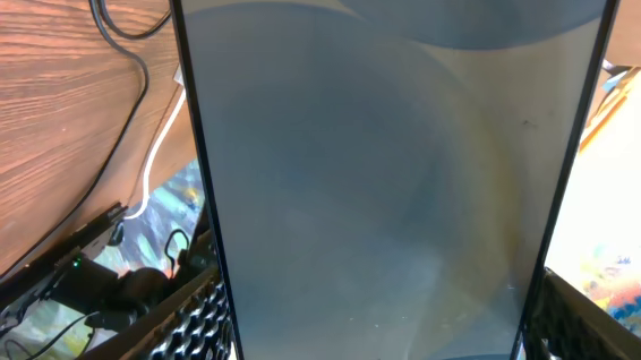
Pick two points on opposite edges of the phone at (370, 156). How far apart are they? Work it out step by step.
Real size ≈ 7.3 cm
Endpoints: (199, 156), (573, 156)
Apparent size = 573 - 199 = 374 px
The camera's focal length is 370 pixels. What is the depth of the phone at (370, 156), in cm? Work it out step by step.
Depth = focal length × real size / apparent size = 370 × 7.3 / 374 = 7.2 cm
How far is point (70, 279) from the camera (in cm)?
49.1
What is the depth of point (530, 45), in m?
0.06
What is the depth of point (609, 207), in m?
1.07
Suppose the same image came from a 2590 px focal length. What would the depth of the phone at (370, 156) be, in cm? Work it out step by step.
Depth = focal length × real size / apparent size = 2590 × 7.3 / 374 = 50.6 cm
